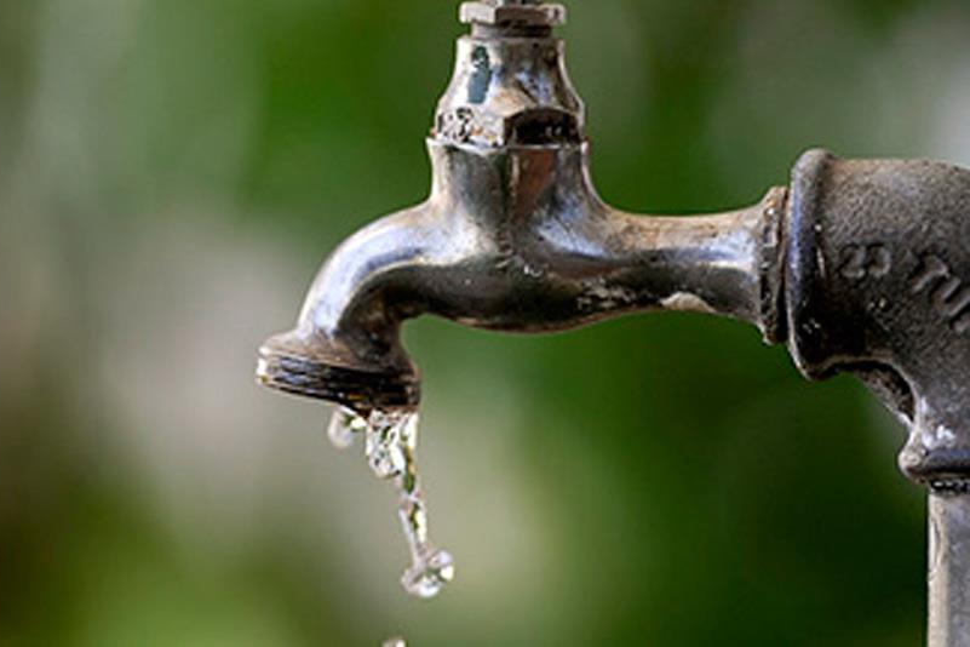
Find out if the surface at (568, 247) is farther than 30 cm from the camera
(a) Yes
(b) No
(a) Yes
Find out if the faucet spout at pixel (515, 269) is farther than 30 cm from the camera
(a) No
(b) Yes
(b) Yes
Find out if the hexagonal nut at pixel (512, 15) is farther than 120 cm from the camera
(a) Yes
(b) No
(b) No
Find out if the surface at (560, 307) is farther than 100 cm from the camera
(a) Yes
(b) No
(b) No
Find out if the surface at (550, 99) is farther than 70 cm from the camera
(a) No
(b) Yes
(a) No
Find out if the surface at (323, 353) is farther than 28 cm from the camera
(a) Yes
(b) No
(a) Yes
